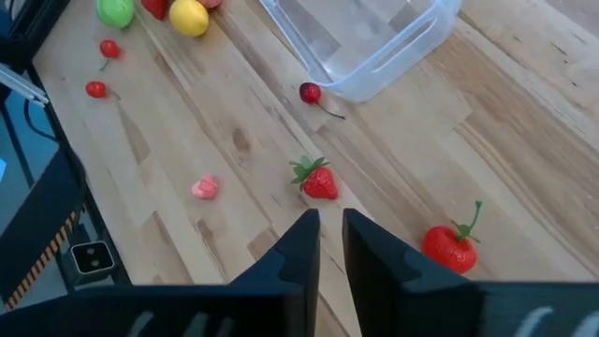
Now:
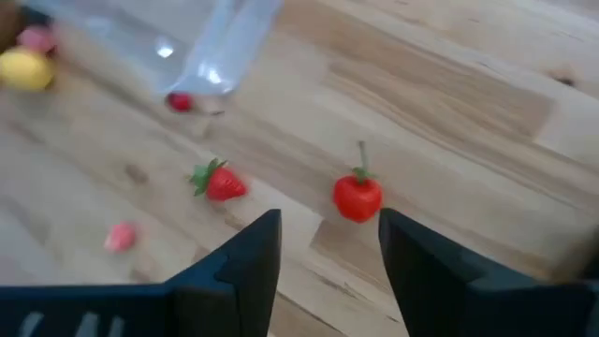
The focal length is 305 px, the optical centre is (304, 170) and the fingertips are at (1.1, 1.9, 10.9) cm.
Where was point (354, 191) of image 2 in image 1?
[450, 244]
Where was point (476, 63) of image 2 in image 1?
out of view
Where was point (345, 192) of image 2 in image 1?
[439, 241]
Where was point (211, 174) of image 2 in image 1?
[313, 169]
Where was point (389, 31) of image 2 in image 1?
[548, 107]
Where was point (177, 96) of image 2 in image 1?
[308, 88]
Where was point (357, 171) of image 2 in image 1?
[463, 229]
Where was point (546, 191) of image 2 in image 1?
out of view
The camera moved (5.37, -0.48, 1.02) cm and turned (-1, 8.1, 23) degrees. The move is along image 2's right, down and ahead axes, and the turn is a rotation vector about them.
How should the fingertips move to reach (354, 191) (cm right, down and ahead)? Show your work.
Match in image 1: (450, 244)
Lens distortion: small
With the camera's turn undone = (450, 244) rotated by (1, -8.1, -23) degrees = (416, 184)
Parallax in x = 416 - 354 = 62 px
Pixels from centre = 416 - 304 = 112 px
Depth = (focal length * move right - pixels from centre * move ahead) / parallax = (305 * 5.37 - 112 * 1.02) / 62 = (1637.85 - 114.24) / 62 = 1523.61 / 62 = 24.6 cm
Right of the camera = (x - centre x) * depth / focal length = (354 - 304) * 24.6 / 305 = 4.0 cm
Down from the camera = (y - centre y) * depth / focal length = (191 - 170) * 24.6 / 305 = 1.7 cm
From the fingertips = (right, down, depth) - fingertips = (4.0, 1.7, 24.6) - (1.1, 1.9, 10.9) = (2.9, -0.2, 13.7) cm
Between the fingers? no
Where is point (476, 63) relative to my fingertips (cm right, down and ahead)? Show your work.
Match in image 1: out of view, so can't triangulate
Estimated depth ~ 23.9 cm
Right of the camera ~ 13.7 cm
Down from the camera ~ -8.5 cm
From the fingertips = (right, down, depth) - fingertips = (13.7, -8.5, 23.9) - (1.1, 1.9, 10.9) = (12.6, -10.4, 13.0) cm
Between the fingers? no
